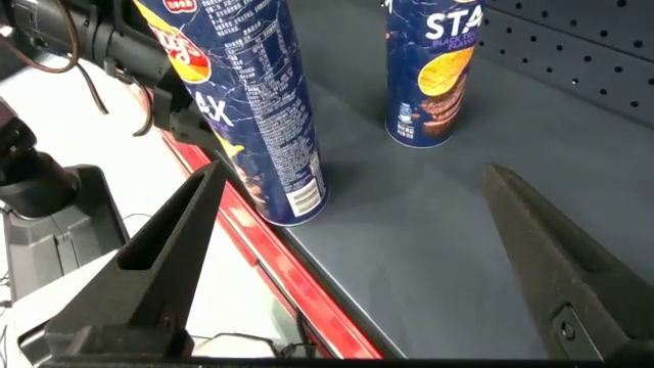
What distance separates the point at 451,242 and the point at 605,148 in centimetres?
16.3

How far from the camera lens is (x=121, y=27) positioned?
267 mm

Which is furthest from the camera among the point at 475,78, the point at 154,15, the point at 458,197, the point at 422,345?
the point at 475,78

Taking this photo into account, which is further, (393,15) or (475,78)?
(475,78)

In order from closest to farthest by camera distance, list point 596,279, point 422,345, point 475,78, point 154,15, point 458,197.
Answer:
point 596,279 < point 154,15 < point 422,345 < point 458,197 < point 475,78

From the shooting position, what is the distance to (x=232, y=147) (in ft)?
0.620

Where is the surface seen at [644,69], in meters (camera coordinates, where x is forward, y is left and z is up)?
(0.267, -0.258, 0.094)

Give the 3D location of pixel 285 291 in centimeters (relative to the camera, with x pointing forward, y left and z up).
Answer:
(26.0, 3.0, -8.3)

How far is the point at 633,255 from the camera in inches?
8.79

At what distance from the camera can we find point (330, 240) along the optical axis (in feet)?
0.836

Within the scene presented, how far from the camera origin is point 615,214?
0.792ft

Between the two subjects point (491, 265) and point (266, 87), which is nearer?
point (266, 87)

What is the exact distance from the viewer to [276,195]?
0.732ft

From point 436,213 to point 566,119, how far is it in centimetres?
16.1

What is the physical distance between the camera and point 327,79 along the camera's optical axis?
37.5 cm

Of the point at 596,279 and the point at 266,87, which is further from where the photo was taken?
the point at 266,87

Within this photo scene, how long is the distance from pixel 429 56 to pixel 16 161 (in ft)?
1.673

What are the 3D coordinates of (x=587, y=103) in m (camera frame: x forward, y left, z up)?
(0.307, -0.244, 0.076)

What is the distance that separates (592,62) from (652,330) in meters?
0.319

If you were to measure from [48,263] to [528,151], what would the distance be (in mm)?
604

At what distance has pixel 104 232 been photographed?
49.6 centimetres

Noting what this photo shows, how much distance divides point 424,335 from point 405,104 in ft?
0.548

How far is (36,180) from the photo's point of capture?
0.462 m
